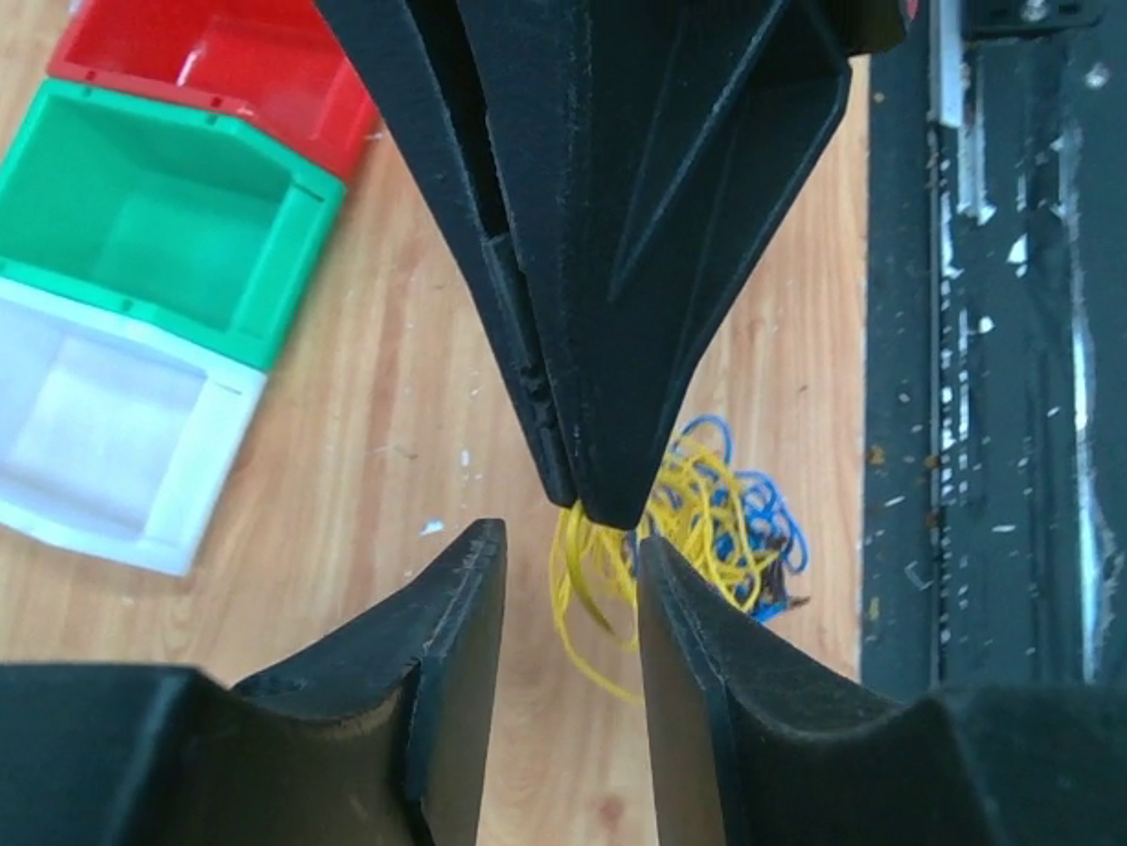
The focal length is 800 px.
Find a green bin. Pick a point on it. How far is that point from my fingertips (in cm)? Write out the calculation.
Where the fingertips would meet: at (569, 548), depth: about 14.9 cm
Green bin: at (155, 212), depth: about 51.8 cm
Forward = object depth - fingertip depth = 51.8 - 14.9 = 36.9 cm
Right of the fingertips: about -27.4 cm
Down from the fingertips: about -17.4 cm
Straight-line distance = sqrt(forward^2 + right^2 + down^2) = sqrt(36.9^2 + (-27.4)^2 + (-17.4)^2) = 49.1 cm
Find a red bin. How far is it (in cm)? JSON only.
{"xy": [230, 56], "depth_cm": 53.5}
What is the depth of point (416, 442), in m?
0.452
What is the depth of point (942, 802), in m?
0.032
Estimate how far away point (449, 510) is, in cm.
43.9
